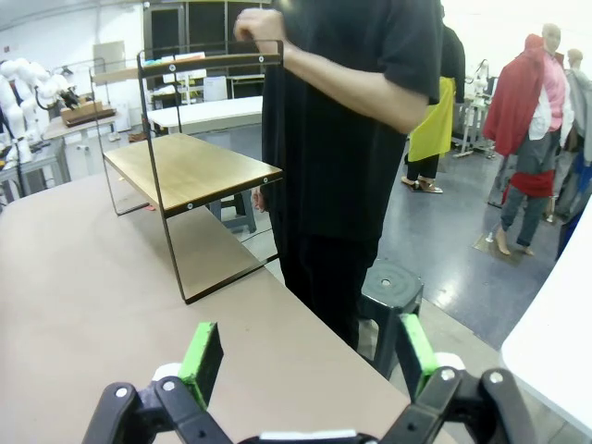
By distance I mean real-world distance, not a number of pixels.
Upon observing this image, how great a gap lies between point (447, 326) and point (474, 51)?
5.358m

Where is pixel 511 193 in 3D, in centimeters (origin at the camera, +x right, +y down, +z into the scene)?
(143.1, -24.3, 189.7)

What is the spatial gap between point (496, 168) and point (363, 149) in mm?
3967

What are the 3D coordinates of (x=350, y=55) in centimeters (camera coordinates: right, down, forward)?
(9.2, -29.8, 50.9)

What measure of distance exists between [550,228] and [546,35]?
1646mm

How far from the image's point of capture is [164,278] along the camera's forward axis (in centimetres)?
53.9

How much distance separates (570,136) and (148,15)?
7259 millimetres

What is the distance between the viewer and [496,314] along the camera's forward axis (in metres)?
1.548

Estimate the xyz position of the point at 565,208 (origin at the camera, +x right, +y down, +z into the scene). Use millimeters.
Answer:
(2481, -199, 2355)

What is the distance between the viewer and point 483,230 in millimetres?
2346

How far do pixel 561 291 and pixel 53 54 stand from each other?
7.332 meters

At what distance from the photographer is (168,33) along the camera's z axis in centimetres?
618.7

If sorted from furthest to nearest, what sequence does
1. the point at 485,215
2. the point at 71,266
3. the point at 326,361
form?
the point at 485,215, the point at 71,266, the point at 326,361

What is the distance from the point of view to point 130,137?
211.05 inches

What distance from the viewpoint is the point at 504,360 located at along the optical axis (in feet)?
1.237

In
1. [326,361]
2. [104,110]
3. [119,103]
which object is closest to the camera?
[326,361]

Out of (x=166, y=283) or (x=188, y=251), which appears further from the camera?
(x=188, y=251)

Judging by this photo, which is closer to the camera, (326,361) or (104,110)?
(326,361)

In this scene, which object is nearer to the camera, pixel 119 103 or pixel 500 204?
pixel 500 204

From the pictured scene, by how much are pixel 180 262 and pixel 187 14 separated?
769.2 cm

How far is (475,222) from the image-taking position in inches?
97.56

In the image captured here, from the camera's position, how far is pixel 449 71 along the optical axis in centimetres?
234.3

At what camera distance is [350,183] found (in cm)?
61.9
